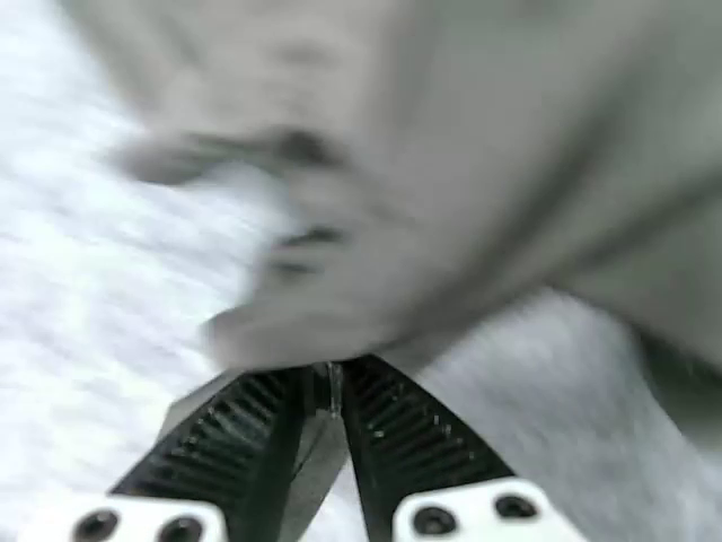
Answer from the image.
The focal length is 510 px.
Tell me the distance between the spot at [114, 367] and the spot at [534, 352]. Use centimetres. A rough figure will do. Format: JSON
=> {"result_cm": 12}
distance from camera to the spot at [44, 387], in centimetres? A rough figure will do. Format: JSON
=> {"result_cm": 15}
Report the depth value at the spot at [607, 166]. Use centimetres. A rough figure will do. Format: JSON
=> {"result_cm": 15}
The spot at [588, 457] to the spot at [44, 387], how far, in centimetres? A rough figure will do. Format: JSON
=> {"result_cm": 16}
